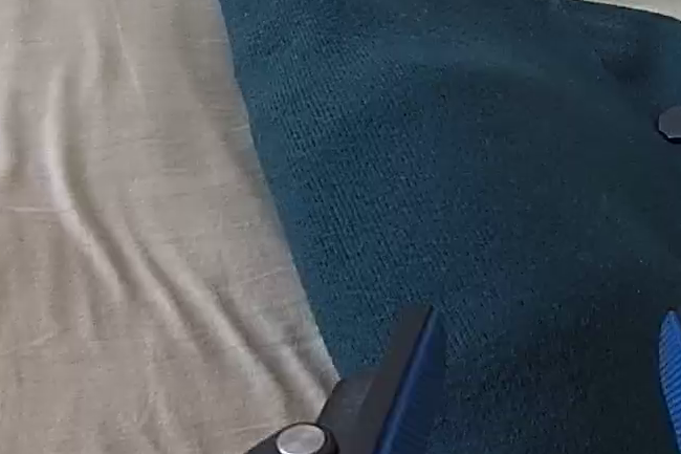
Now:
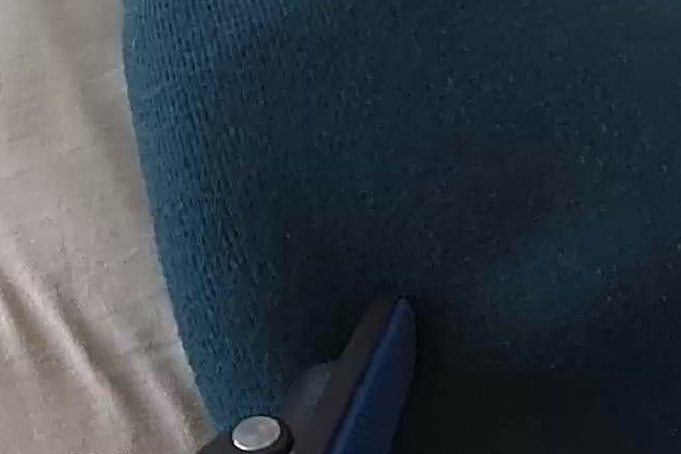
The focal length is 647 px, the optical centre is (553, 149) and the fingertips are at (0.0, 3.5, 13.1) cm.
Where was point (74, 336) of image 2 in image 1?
[232, 326]
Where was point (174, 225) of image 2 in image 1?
[306, 258]
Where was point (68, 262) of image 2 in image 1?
[225, 270]
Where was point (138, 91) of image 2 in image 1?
[268, 170]
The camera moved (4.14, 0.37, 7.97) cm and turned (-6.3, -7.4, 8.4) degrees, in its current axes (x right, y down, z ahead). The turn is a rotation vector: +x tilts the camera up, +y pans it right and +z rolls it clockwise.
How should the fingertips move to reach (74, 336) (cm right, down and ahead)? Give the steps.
Same point in image 1: (232, 326)
Lens distortion: too large to triangulate
Estimated depth ≈ 11.1 cm
Right of the camera ≈ -10.7 cm
Down from the camera ≈ 4.2 cm
Offset = (right, down, depth) − fingertips = (-10.7, 4.2, 11.1) − (0.0, 3.5, 13.1) = (-10.7, 0.7, -2.0) cm
Between the fingers? no
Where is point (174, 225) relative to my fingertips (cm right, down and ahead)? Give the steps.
Same point in image 1: (306, 258)
Lens distortion: too large to triangulate
Estimated depth ≈ 11.4 cm
Right of the camera ≈ -7.7 cm
Down from the camera ≈ 1.6 cm
Offset = (right, down, depth) − fingertips = (-7.7, 1.6, 11.4) − (0.0, 3.5, 13.1) = (-7.7, -1.9, -1.7) cm
Between the fingers? no
